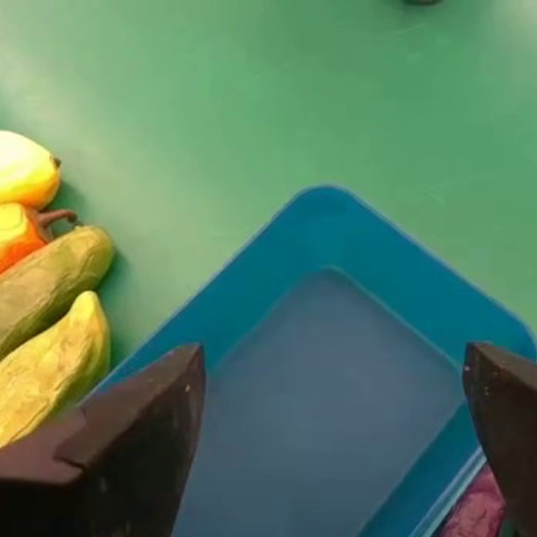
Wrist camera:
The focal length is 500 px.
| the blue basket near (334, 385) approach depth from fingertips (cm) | 13 |
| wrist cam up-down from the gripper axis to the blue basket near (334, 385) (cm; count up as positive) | -9 |
